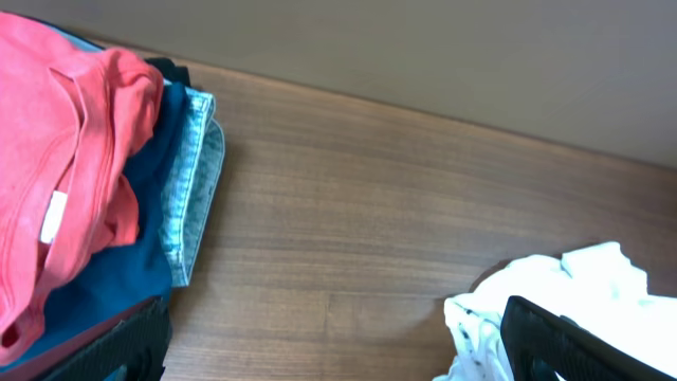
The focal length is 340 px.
which way does the red garment at (80,96) need to move to get to the grey-blue garment at (186,197)? left or right? right
On screen, relative to the navy garment at (125,275), is the grey-blue garment at (186,197) up or down? up
To head to the navy garment at (125,275), should the red garment at (80,96) move down or up in the image? down
Would a rightward motion of the gripper carry it toward the navy garment at (125,275)? no
